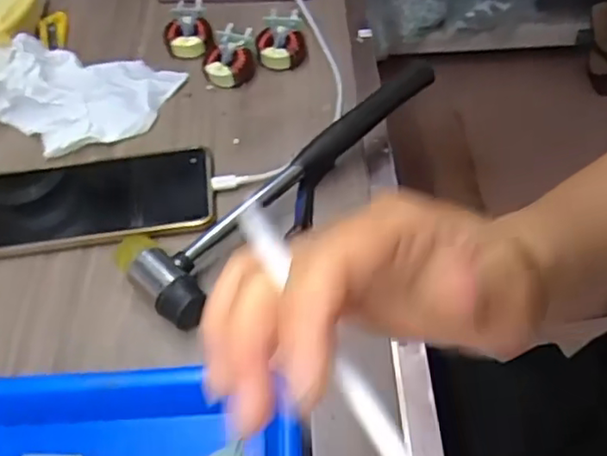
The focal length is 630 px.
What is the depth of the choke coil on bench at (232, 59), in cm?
53.9
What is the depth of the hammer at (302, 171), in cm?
44.0
